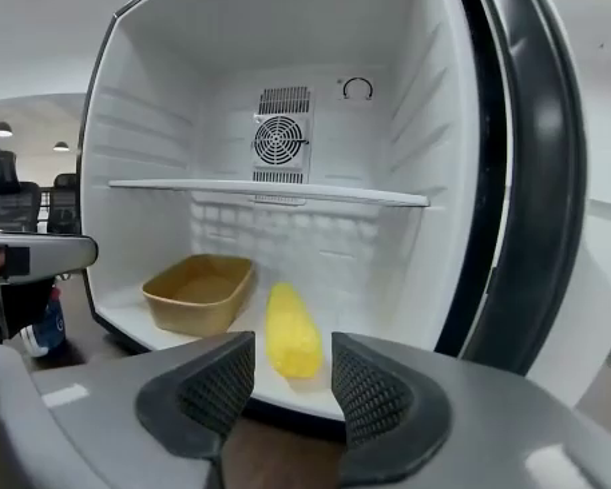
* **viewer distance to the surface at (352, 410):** 8.8 centimetres
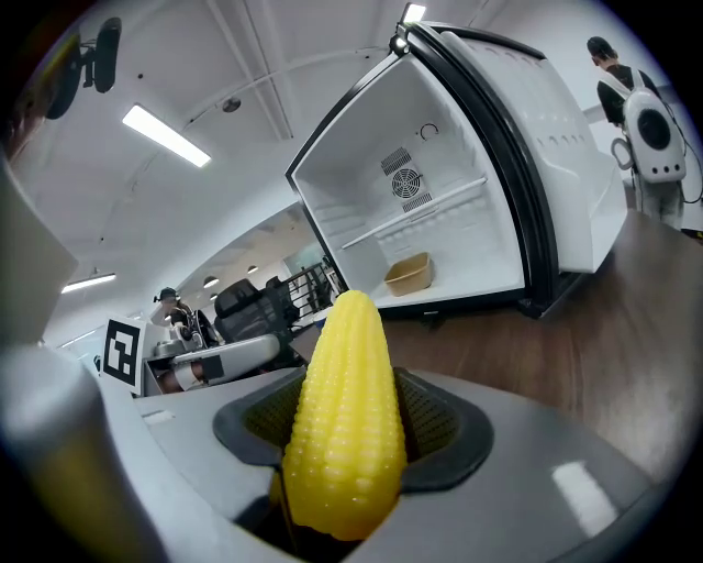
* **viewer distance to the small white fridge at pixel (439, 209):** 41.5 centimetres
